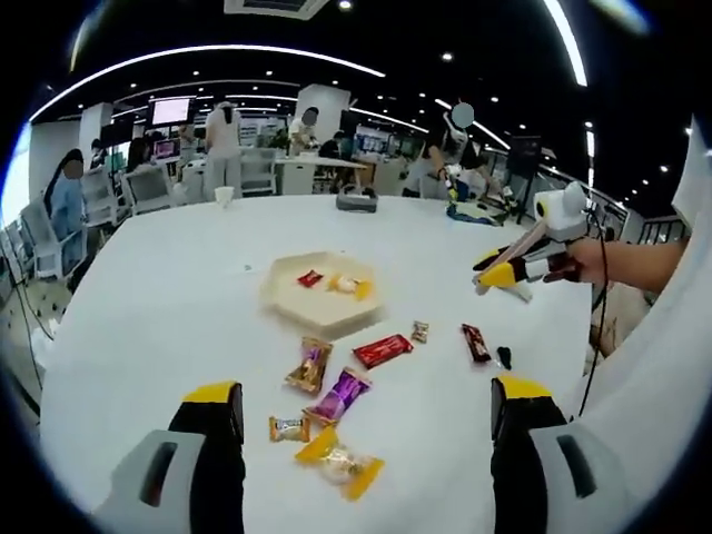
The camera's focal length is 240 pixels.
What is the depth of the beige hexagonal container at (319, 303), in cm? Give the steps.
Physical size ≈ 21.1 cm
Opposite edges: (270, 270), (380, 318)
Size in the image = sqrt((380 - 270)^2 + (318 - 270)^2) = 120 px
Distance from the camera = focal length * physical size / size in the image = 240 * 21.1 / 120 = 42.2 cm
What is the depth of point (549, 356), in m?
0.339
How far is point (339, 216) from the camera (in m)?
0.819
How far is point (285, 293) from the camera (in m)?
0.387
